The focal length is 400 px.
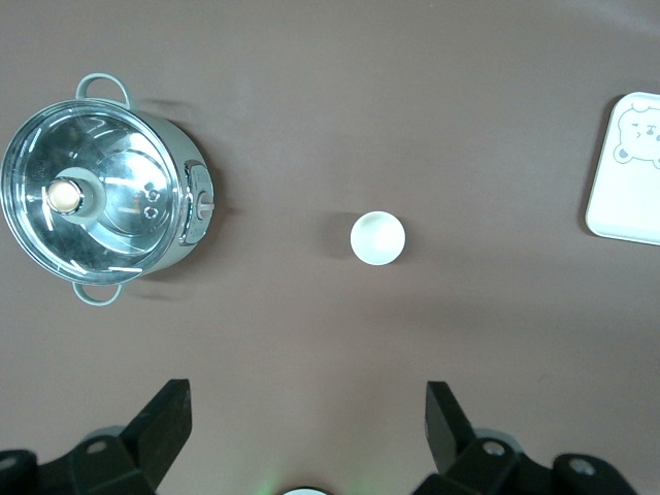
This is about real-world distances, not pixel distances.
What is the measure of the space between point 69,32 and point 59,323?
1.567ft

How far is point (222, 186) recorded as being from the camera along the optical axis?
2.127 ft

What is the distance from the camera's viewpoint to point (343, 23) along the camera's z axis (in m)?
0.604

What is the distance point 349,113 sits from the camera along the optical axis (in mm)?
625

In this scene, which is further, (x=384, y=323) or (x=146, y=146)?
(x=384, y=323)

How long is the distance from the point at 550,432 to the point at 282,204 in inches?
24.09

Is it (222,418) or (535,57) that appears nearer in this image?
(535,57)

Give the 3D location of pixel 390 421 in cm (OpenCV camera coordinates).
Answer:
(10.1, 29.9, 70.3)

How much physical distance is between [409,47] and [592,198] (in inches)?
14.59

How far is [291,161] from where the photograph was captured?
63.9 cm

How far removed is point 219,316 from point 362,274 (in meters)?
0.254

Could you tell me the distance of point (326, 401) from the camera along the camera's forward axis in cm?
70.1

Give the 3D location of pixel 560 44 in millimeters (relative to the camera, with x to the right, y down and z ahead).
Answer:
(344, -314, 600)

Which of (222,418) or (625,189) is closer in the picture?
(625,189)

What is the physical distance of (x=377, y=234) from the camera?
1.912 ft

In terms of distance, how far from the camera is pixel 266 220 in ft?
2.148

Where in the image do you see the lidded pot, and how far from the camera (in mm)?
(102, 205), 494 mm

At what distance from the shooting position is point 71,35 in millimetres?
618
